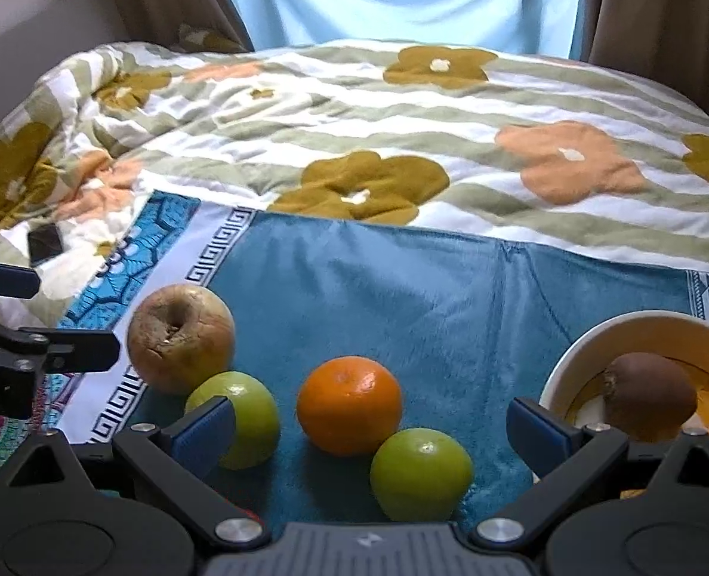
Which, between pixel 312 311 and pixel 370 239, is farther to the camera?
pixel 370 239

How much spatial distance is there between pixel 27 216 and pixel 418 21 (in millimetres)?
1333

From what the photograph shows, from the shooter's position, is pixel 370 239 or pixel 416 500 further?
pixel 370 239

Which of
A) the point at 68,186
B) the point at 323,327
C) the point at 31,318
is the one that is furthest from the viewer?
the point at 68,186

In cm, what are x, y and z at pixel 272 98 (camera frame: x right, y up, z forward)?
(-19.9, 45.7, 99.4)

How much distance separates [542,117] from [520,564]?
0.96 meters

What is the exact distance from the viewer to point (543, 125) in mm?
815

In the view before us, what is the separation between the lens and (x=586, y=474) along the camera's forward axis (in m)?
0.07

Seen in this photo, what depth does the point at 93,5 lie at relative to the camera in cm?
117.3

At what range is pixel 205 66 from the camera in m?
1.16

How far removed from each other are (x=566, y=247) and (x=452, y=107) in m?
0.44

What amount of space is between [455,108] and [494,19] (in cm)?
69.5

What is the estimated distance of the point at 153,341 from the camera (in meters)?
0.25

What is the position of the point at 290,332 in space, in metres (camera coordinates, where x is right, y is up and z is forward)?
(-0.046, -0.032, 0.316)

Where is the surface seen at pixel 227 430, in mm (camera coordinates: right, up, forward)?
(-37, -40, 120)

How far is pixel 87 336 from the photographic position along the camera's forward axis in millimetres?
170

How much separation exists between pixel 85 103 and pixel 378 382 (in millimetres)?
1129

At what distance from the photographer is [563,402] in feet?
0.77

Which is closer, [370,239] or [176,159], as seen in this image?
[370,239]

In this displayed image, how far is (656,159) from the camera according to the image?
72.5 cm

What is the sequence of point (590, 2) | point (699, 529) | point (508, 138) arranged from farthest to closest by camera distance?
point (590, 2) > point (508, 138) > point (699, 529)

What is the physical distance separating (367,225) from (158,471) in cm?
32.7

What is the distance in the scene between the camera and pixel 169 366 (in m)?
0.25
